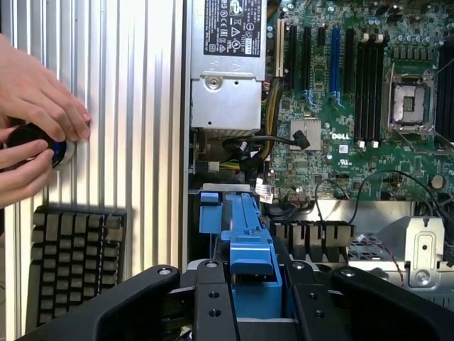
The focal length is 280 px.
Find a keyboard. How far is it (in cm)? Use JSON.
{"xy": [76, 264], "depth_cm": 38.3}
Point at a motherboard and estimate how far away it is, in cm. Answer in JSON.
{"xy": [369, 71], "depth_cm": 40.3}
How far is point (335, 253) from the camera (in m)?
0.34
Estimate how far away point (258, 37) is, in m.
0.25
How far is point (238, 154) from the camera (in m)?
0.40
